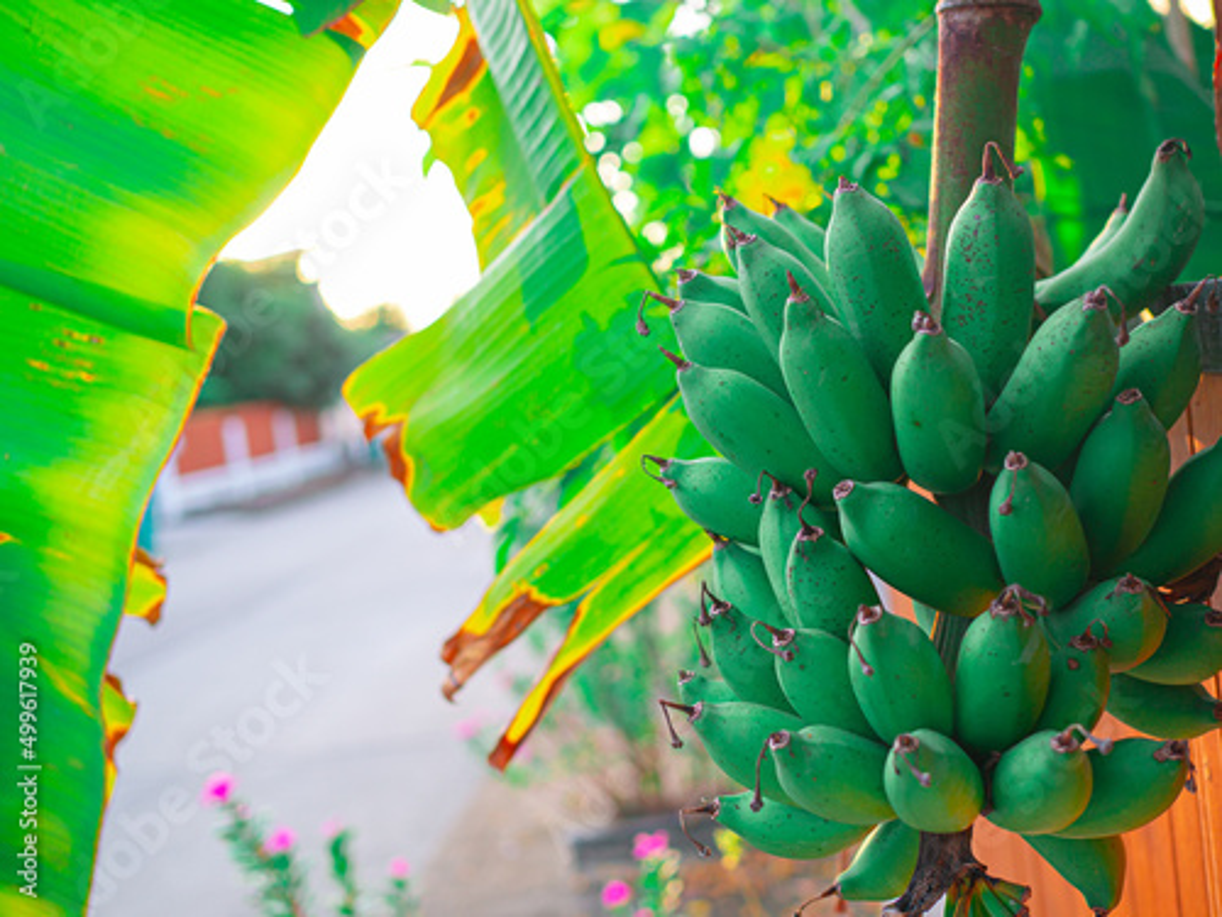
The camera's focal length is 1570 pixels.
Prompt: How far should the jaws open to grab the green banana located at (991, 277), in cm?
Response: about 3.6 cm

Prompt: Say the depth of the green banana located at (991, 277). In cm, please.
Response: about 64.0 cm

